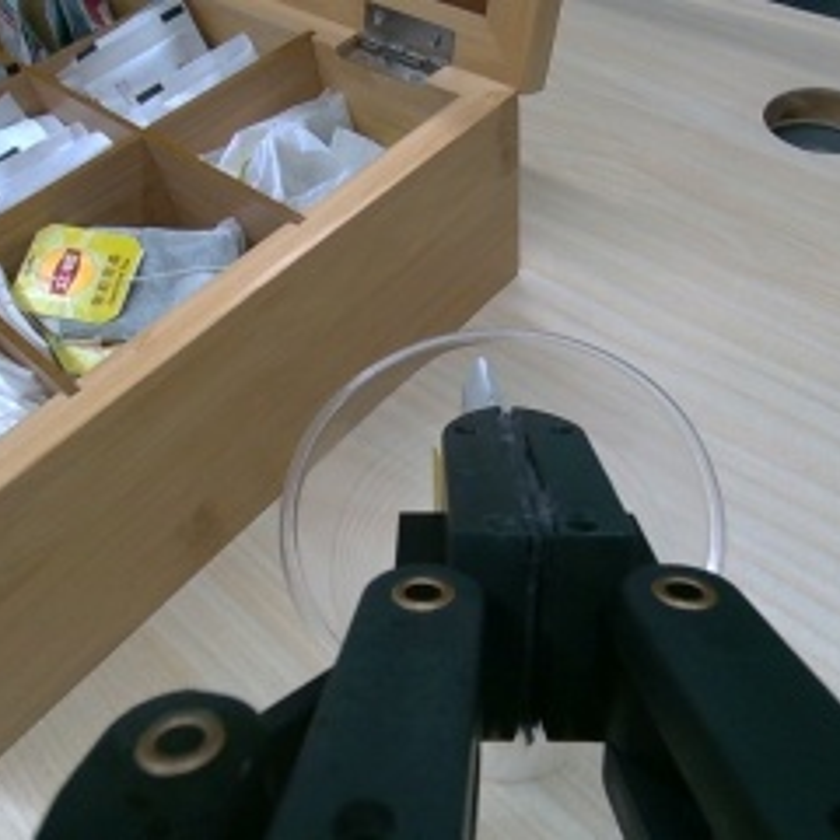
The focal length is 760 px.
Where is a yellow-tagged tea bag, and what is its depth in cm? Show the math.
Position in the image: (71, 285)
Endpoints: (21, 265), (132, 282)
Size in the image = sqrt((132 - 21)^2 + (282 - 265)^2) = 112 px
Real size: about 3.2 cm
Distance from the camera = focal length * real size / size in the image = 760 * 3.2 / 112 = 21.7 cm
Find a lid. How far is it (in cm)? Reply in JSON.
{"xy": [488, 36], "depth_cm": 22.6}
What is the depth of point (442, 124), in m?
0.217
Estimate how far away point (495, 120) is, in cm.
22.3
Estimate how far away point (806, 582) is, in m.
0.204
